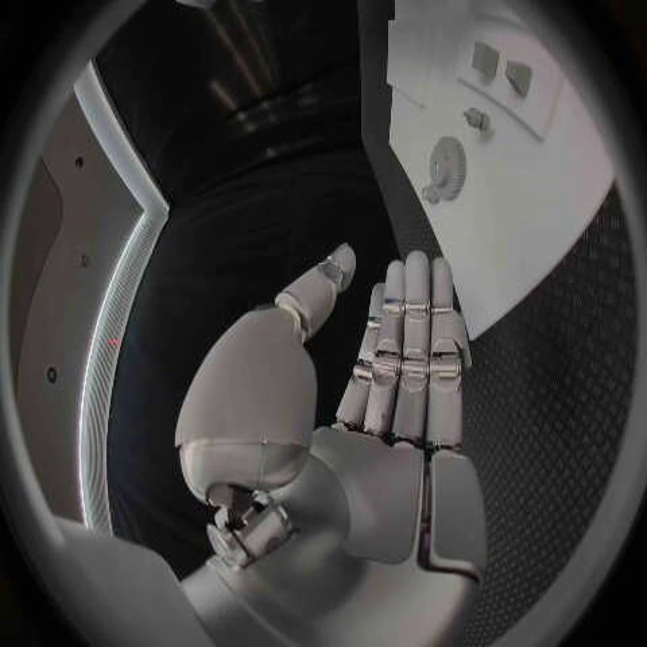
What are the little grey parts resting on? A white tabletop.
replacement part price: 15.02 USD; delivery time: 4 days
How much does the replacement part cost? The replacement part costs 15.02 USD.
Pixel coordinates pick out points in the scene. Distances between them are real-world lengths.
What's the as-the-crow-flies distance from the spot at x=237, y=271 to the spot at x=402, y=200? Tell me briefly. approx 34.7 inches
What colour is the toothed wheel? The toothed wheel is grey.
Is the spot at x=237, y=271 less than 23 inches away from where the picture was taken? no
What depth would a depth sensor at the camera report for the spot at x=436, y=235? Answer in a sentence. Its depth is about 9.0 inches.
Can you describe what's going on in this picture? A pale robotic hand with jointed metallic fingers reaches into a round, fisheye-style view. At the upper right is a white surface holding a toothed wheel and a few small grey pieces, while a glowing strip of light runs along the left side.
